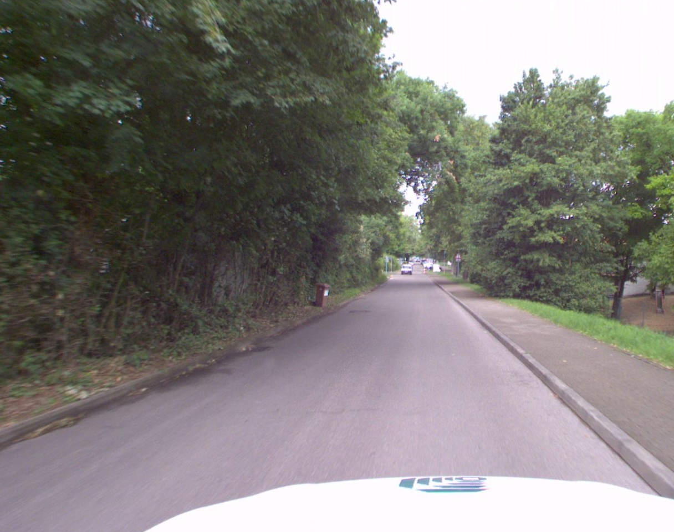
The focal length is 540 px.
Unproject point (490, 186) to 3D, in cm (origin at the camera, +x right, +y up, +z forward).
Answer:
(793, 398, 2640)

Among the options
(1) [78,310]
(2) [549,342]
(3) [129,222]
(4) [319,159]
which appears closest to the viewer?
(1) [78,310]

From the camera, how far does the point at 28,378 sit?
7095 mm

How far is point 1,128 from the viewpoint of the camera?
6959mm

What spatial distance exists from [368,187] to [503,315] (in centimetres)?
609

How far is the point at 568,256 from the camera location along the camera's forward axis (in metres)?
25.1

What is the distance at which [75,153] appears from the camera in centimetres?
715

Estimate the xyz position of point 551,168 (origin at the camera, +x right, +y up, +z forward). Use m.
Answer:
(10.38, 4.64, 24.31)

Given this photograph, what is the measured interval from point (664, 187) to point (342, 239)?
18.0m

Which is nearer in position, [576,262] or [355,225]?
[355,225]

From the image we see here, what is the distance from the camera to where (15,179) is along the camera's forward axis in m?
7.82

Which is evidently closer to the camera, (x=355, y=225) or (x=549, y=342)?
(x=549, y=342)

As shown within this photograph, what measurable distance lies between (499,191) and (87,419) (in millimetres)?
22242

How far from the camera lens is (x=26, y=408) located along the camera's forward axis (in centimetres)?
638

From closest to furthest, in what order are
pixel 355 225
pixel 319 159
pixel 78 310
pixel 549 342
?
1. pixel 78 310
2. pixel 549 342
3. pixel 319 159
4. pixel 355 225

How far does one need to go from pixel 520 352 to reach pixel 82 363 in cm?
676

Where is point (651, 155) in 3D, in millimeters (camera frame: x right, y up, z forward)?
(18684, 6514, 29014)

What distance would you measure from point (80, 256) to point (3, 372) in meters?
1.77

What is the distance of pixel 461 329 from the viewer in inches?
556

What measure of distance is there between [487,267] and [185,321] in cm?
1956

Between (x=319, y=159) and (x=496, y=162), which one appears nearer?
(x=319, y=159)

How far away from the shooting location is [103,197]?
8.11m

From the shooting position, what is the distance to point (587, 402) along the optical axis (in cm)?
539
